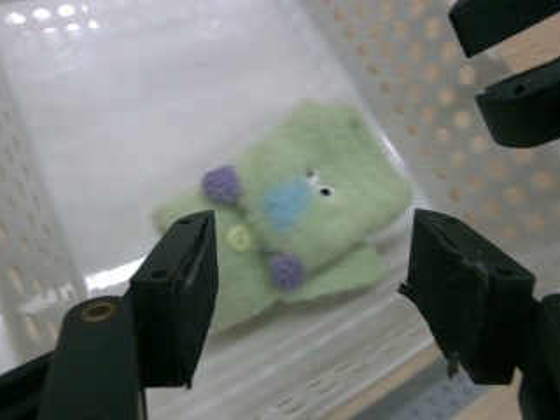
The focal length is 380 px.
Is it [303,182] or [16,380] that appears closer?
[16,380]

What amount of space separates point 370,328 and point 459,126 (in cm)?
11.4

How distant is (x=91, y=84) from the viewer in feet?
0.697

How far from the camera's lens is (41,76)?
20.8cm

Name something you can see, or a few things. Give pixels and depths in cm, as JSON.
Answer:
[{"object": "toy", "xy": [298, 210], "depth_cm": 16.0}]

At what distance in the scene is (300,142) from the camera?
0.556 feet

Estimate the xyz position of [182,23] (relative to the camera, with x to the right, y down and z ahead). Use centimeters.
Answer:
(-6.2, -11.9, 24.2)

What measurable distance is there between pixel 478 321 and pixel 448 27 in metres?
0.161

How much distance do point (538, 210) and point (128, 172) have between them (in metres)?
0.201

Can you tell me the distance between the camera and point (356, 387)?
0.460ft

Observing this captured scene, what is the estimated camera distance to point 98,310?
6.8 cm

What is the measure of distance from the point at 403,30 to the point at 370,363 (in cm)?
17.1

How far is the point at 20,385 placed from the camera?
0.062 meters

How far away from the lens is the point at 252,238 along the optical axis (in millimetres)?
160

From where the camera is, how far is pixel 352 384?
14.5 centimetres

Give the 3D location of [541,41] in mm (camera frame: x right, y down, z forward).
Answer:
(220, -142, 314)

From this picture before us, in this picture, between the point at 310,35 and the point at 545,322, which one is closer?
the point at 545,322
